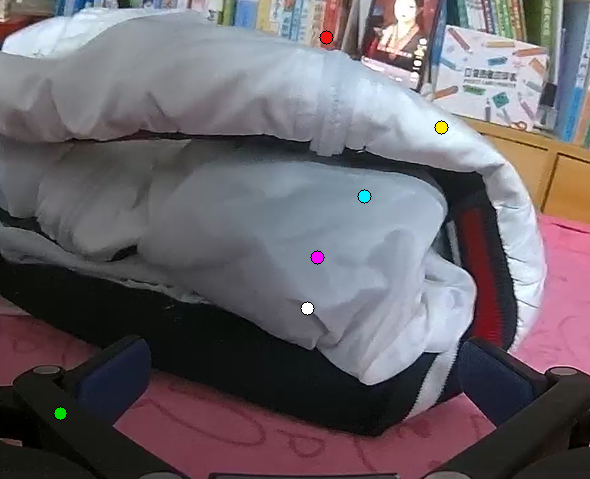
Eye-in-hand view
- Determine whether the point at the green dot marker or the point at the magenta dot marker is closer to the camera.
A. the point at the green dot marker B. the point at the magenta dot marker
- A
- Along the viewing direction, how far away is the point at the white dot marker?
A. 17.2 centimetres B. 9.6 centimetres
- A
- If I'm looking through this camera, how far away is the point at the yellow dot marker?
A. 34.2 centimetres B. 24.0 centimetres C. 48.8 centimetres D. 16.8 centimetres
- D
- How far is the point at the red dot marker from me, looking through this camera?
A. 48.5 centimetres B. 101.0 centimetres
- A
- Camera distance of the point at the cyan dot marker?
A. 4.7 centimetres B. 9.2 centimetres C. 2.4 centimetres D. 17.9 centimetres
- D
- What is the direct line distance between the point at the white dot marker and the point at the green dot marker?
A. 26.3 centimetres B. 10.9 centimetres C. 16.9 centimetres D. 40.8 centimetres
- B
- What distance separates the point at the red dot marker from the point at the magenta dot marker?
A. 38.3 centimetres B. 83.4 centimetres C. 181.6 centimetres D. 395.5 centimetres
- A
